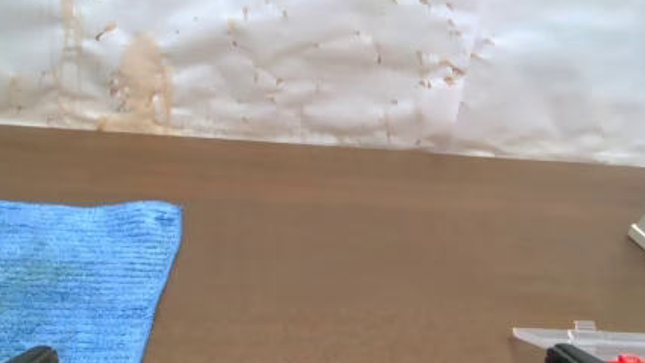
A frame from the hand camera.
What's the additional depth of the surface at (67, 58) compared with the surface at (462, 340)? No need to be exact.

20 centimetres

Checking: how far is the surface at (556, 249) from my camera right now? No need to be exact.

49 centimetres

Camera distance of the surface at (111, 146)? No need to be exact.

55 centimetres

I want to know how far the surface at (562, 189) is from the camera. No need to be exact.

61 centimetres

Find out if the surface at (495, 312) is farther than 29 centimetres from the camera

yes

